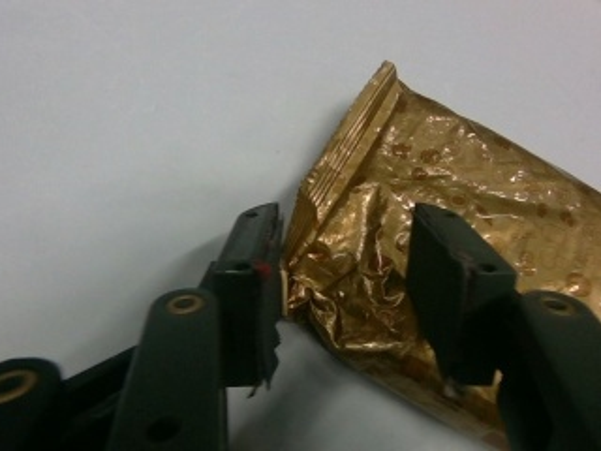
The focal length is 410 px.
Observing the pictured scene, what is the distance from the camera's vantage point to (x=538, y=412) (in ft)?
0.196

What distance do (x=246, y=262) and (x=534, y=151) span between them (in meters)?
0.138

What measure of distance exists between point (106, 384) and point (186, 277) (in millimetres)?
47

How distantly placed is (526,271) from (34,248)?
0.402ft

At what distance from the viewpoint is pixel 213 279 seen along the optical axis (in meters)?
0.071

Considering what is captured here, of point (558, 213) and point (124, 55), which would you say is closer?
point (558, 213)

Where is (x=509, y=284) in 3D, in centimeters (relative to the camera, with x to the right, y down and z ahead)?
(3.6, 1.0, 6.9)

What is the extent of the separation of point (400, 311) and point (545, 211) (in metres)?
0.056

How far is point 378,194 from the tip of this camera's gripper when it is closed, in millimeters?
19

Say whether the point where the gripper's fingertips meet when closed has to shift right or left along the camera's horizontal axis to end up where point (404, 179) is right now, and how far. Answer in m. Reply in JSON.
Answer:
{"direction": "right", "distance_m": 0.019}

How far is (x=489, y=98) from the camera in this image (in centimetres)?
17.1

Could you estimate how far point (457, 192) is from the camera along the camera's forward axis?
11.2 cm

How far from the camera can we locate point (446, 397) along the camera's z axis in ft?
0.306

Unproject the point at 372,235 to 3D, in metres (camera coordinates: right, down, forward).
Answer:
(0.019, 0.003, 0.106)

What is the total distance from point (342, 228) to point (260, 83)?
72 millimetres

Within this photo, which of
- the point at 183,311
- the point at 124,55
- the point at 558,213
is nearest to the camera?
the point at 183,311

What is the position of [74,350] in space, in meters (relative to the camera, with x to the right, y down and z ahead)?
(-0.053, 0.029, 0.096)

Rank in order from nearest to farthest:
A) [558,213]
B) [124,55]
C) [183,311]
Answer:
[183,311] → [558,213] → [124,55]

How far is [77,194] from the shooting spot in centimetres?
11.6

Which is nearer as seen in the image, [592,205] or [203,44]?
[592,205]

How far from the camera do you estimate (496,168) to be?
0.121 metres

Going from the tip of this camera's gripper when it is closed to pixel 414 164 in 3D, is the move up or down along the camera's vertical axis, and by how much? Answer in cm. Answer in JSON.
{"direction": "up", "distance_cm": 2.6}

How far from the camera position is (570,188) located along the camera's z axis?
118mm

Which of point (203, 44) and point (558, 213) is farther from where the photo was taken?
point (203, 44)

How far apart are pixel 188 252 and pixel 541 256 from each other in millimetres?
93

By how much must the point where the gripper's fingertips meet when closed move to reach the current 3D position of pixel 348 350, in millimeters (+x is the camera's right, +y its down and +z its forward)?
(1, 25, -9)

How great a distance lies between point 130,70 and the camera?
0.143m
